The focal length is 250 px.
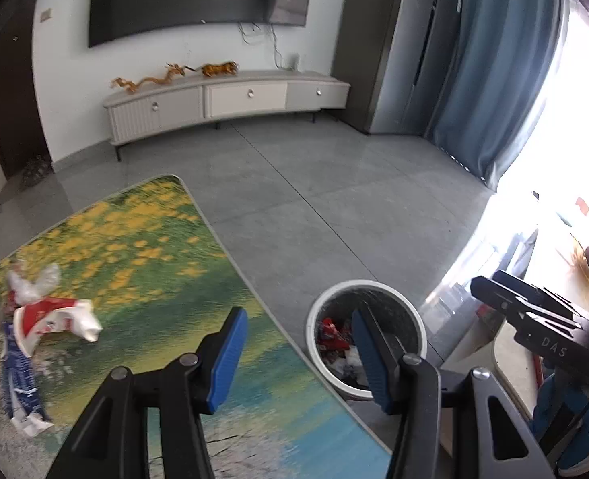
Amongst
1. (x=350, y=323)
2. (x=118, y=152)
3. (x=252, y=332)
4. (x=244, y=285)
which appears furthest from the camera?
(x=118, y=152)

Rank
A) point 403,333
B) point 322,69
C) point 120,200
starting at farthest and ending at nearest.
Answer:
point 322,69 > point 403,333 > point 120,200

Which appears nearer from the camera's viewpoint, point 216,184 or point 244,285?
point 244,285

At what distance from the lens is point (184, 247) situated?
266mm

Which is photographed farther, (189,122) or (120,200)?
(189,122)

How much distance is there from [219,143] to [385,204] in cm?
107.2

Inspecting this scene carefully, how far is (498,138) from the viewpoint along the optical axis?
145.1cm

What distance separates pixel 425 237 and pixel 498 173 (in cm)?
144.6

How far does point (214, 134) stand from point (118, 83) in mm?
809

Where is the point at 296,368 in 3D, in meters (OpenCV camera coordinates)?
(0.001, 0.108, 0.188)

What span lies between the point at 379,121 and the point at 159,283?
6.697ft

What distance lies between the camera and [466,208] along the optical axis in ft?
4.396

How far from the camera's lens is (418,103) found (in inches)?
70.81

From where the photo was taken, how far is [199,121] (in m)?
1.397

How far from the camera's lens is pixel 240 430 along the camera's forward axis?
0.146m

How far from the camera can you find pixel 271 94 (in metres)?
1.530

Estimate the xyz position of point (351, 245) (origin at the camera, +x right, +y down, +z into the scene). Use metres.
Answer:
(0.227, 0.023, 0.964)

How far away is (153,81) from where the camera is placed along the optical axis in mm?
1200

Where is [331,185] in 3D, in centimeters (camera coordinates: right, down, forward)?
(19.1, -27.6, 124.6)

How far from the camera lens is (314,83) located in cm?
161.2

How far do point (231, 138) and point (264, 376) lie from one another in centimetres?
160.6

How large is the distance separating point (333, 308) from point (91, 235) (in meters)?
0.477

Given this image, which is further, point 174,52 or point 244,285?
point 174,52
